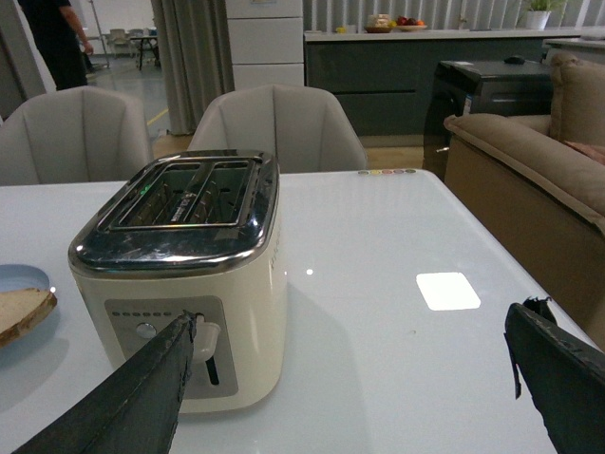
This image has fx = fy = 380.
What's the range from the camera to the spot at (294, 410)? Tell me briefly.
Depth: 36.5 centimetres.
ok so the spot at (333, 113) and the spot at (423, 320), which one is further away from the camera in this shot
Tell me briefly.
Probably the spot at (333, 113).
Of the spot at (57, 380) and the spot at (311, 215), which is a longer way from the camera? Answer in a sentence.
That would be the spot at (311, 215).
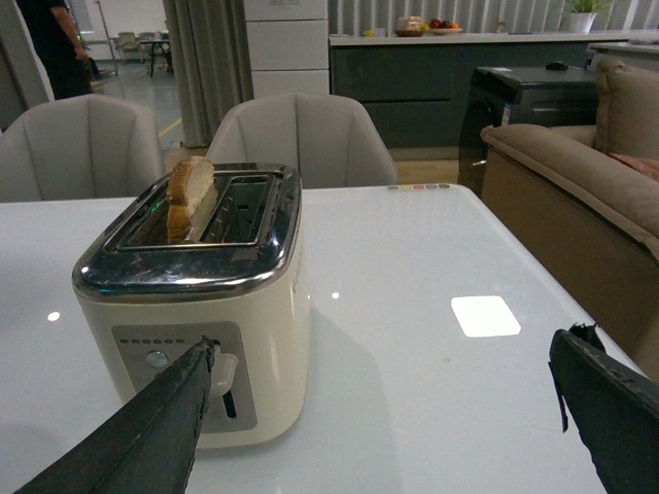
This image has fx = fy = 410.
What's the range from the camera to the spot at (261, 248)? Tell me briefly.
Depth: 28.7 centimetres.
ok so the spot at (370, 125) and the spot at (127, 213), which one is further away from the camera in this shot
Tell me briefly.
Probably the spot at (370, 125).
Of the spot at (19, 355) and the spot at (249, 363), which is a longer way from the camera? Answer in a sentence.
That would be the spot at (19, 355).
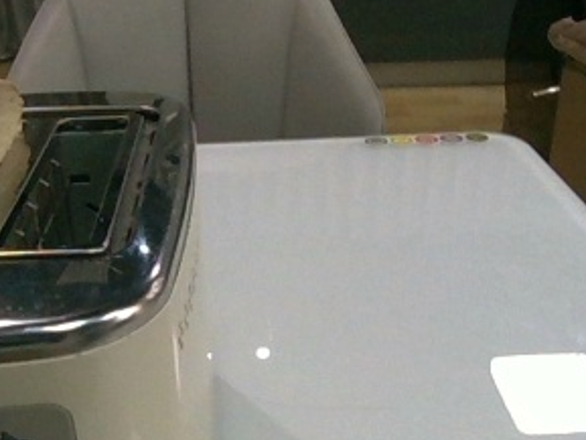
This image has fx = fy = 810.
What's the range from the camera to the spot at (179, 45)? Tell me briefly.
Depth: 108.3 centimetres.
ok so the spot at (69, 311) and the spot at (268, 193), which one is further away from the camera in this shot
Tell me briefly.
Probably the spot at (268, 193).
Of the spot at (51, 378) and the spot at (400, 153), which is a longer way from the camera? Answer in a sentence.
That would be the spot at (400, 153).
